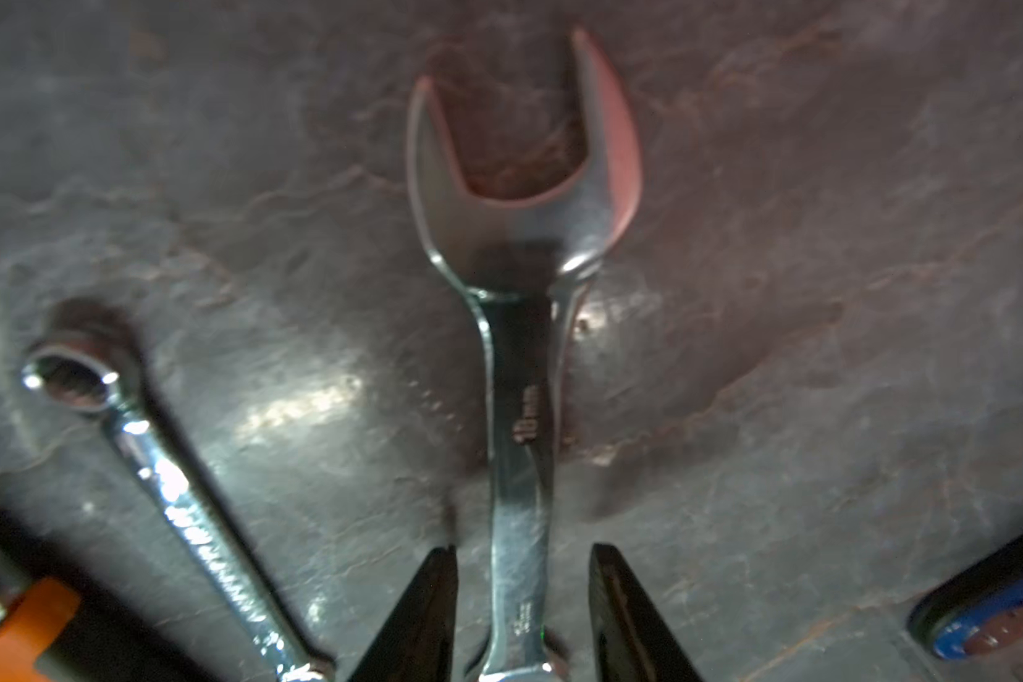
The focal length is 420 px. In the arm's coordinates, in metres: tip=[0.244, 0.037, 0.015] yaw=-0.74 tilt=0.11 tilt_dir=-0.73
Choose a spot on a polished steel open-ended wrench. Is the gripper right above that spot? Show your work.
Polished steel open-ended wrench: at (519, 422)
Going straight down, the gripper lands at: (518, 554)
Error right in the picture ≈ 0.000 m
Error up in the picture ≈ 0.036 m
Picture right, in the arm's axes = (cos(yaw), sin(yaw)) = (cos(-0.74), sin(-0.74)) = (0.738, -0.674)
Picture up, in the arm's axes = (-sin(yaw), cos(yaw)) = (0.674, 0.738)
Move = error right × picture right + error up × picture up = 0.000 × (0.738, -0.674) + 0.036 × (0.674, 0.738) = (0.024, 0.027) m
New position = tip + move = (0.244, 0.037) + (0.024, 0.027) = (0.268, 0.064) m
Distance to move = √(0.024² + 0.027²) = 0.036 m
Lined up (within 0.02 m)? 0.036 ≥ 0.02, so no
